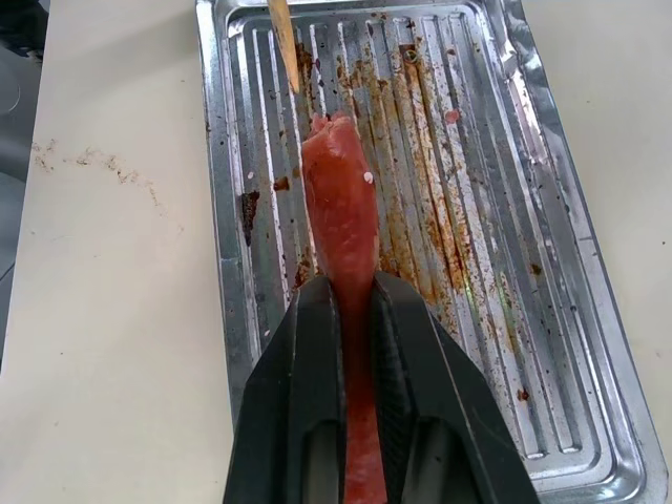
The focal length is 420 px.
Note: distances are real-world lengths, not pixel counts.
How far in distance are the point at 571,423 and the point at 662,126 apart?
5.52 inches

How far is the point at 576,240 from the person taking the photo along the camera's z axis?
16.9 centimetres

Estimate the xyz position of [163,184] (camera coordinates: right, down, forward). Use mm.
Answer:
(-66, -26, 162)

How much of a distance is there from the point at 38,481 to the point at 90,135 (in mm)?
124

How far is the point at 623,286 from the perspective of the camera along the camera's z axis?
16.9 centimetres

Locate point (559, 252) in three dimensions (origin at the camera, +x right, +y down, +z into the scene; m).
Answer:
(0.094, 0.000, 0.169)

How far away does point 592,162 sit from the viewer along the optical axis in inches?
7.18

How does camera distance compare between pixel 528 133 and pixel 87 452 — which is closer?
pixel 87 452

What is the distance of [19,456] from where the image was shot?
0.434 feet

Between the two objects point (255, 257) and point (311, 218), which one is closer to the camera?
point (311, 218)

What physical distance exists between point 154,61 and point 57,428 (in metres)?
0.146

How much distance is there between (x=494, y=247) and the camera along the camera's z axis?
6.71 inches

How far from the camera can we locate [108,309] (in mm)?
148

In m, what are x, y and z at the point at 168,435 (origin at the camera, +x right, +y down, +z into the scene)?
(-0.056, 0.064, 0.143)

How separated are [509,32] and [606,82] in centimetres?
5.1

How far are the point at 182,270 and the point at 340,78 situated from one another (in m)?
0.107

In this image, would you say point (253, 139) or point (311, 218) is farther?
point (253, 139)

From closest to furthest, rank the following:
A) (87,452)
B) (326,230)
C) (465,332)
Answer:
(326,230) < (87,452) < (465,332)

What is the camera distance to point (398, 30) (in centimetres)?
19.1

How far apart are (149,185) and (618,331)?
0.191 m

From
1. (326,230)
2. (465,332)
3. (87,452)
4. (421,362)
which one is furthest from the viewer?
(465,332)

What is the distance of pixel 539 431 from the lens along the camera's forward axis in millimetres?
154

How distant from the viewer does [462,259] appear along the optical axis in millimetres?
169
